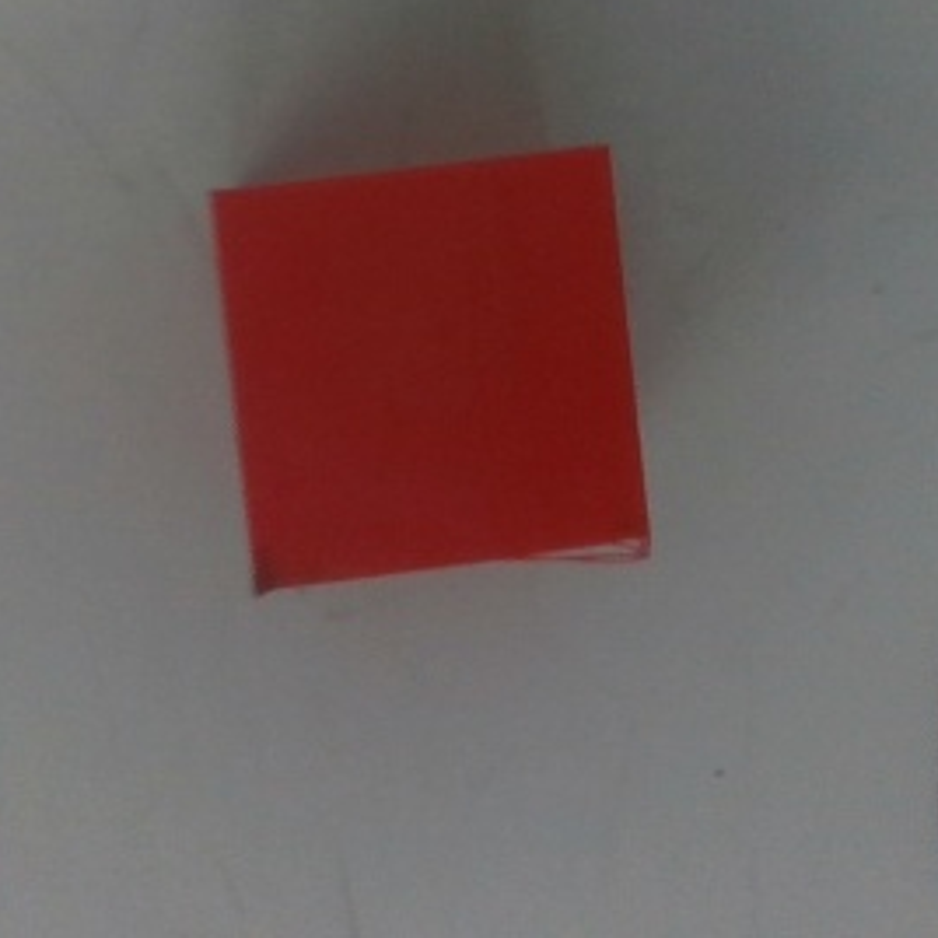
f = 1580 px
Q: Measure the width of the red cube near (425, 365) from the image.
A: Approximately 4.8 centimeters
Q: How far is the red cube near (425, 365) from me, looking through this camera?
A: Approximately 18.7 centimeters
